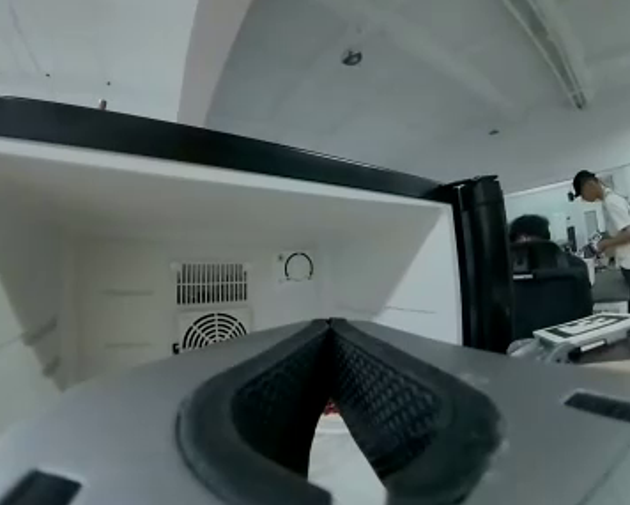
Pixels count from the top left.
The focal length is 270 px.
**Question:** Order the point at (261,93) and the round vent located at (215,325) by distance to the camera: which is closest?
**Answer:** the round vent located at (215,325)

